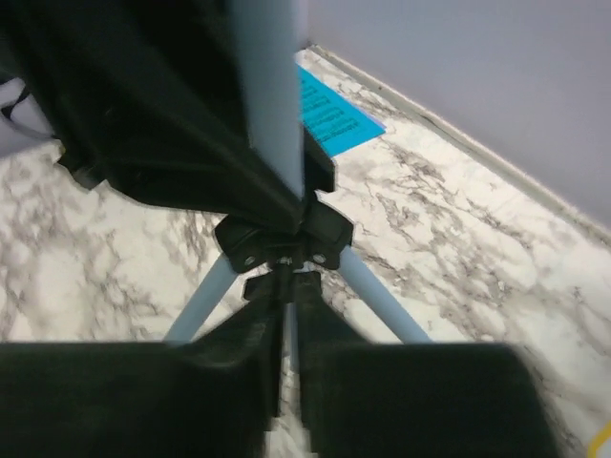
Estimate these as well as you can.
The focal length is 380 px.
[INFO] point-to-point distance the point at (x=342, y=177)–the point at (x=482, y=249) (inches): 8
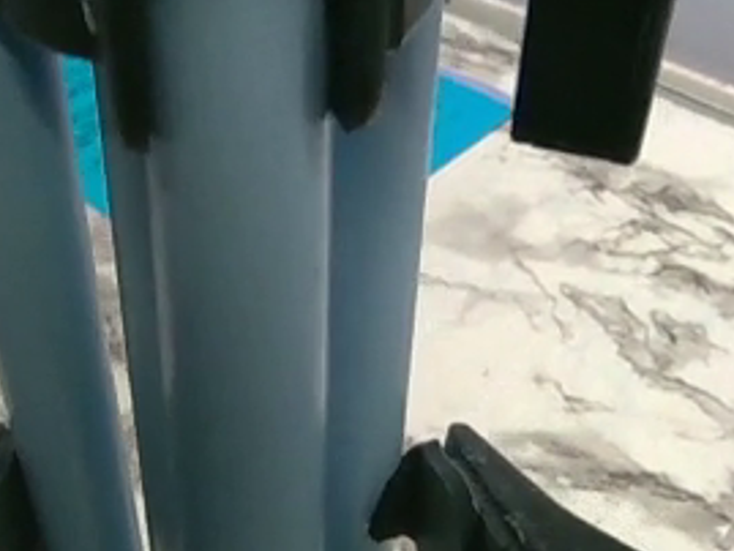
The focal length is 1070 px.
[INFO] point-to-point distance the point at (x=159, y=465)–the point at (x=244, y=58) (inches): 2
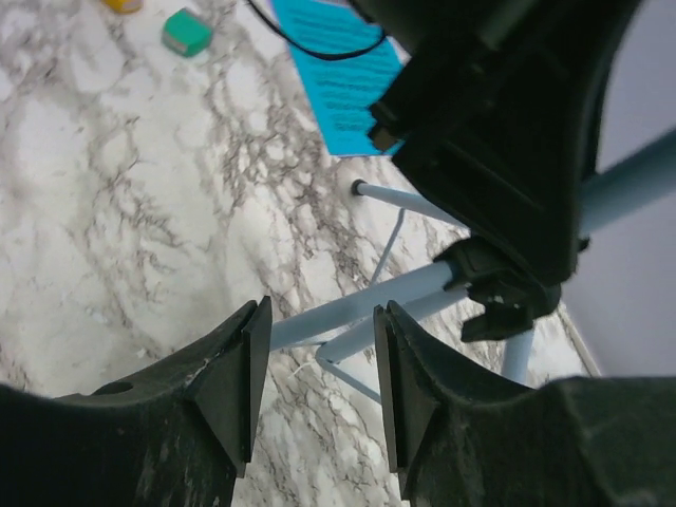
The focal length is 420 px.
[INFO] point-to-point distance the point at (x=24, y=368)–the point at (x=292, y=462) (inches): 8
